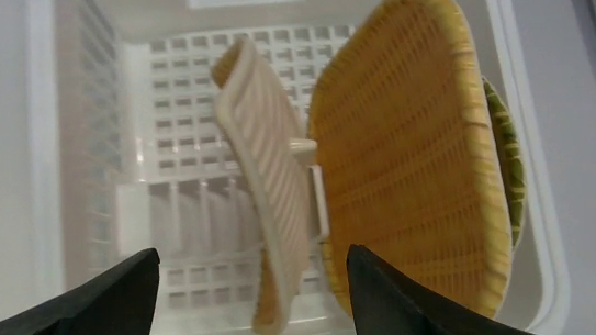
The axial distance from the jaws to the orange plate located at x=408, y=178 is 10.0 centimetres.
Measured sideways from the fingers, the position of the orange plate located at x=408, y=178 is 9.2 centimetres to the right.
